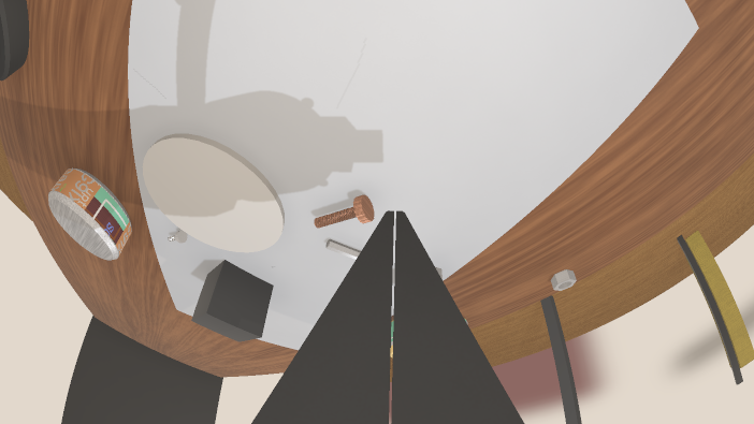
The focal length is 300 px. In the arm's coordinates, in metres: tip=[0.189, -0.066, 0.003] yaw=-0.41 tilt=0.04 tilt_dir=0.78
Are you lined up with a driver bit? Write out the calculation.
Driver bit: at (343, 249)
Spot straight below the gripper: (395, 132)
Offset right in the image ≈ -0.031 m
Offset up in the image ≈ -0.084 m
Image right, in the arm's axes = (cos(yaw), sin(yaw)) = (cos(-0.41), sin(-0.41)) = (0.917, -0.399)
Image up, in the arm's axes = (-sin(yaw), cos(yaw)) = (0.399, 0.917)
Move = offset right · image right + offset up · image up = -0.031 · (0.917, -0.399) + (-0.084) · (0.399, 0.917) = (-0.062, -0.065) m
Target = tip + move = (0.189, -0.066) + (-0.062, -0.065) = (0.127, -0.131) m
Distance to move = √((-0.062)² + (-0.065)²) = 0.090 m
Lined up (within 0.02 m)? 0.090 ≥ 0.02, so no
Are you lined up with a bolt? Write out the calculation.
Bolt: at (359, 210)
Spot straight below the gripper: (395, 132)
Offset right in the image ≈ -0.017 m
Offset up in the image ≈ -0.038 m
Image right, in the arm's axes = (cos(yaw), sin(yaw)) = (cos(-0.41), sin(-0.41)) = (0.917, -0.399)
Image up, in the arm's axes = (-sin(yaw), cos(yaw)) = (0.399, 0.917)
Move = offset right · image right + offset up · image up = -0.017 · (0.917, -0.399) + (-0.038) · (0.399, 0.917) = (-0.031, -0.028) m
Target = tip + move = (0.189, -0.066) + (-0.031, -0.028) = (0.158, -0.094) m
Distance to move = √((-0.031)² + (-0.028)²) = 0.042 m
Lined up (within 0.02 m)? 0.042 ≥ 0.02, so no
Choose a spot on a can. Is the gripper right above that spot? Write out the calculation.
Can: at (90, 214)
Spot straight below the gripper: (395, 132)
Offset right in the image ≈ -0.222 m
Offset up in the image ≈ -0.044 m
Image right, in the arm's axes = (cos(yaw), sin(yaw)) = (cos(-0.41), sin(-0.41)) = (0.917, -0.399)
Image up, in the arm's axes = (-sin(yaw), cos(yaw)) = (0.399, 0.917)
Move = offset right · image right + offset up · image up = -0.222 · (0.917, -0.399) + (-0.044) · (0.399, 0.917) = (-0.221, 0.048) m
Target = tip + move = (0.189, -0.066) + (-0.221, 0.048) = (-0.032, -0.018) m
Distance to move = √((-0.221)² + 0.048²) = 0.226 m
Lined up (within 0.02 m)? 0.226 ≥ 0.02, so no
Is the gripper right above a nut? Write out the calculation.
Nut: at (562, 278)
Spot straight below the gripper: (395, 132)
Offset right in the image ≈ 0.144 m
Offset up in the image ≈ -0.135 m
Image right, in the arm's axes = (cos(yaw), sin(yaw)) = (cos(-0.41), sin(-0.41)) = (0.917, -0.399)
Image up, in the arm's axes = (-sin(yaw), cos(yaw)) = (0.399, 0.917)
Move = offset right · image right + offset up · image up = 0.144 · (0.917, -0.399) + (-0.135) · (0.399, 0.917) = (0.078, -0.181) m
Target = tip + move = (0.189, -0.066) + (0.078, -0.181) = (0.267, -0.247) m
Distance to move = √(0.078² + (-0.181)²) = 0.197 m
Lined up (within 0.02 m)? 0.197 ≥ 0.02, so no
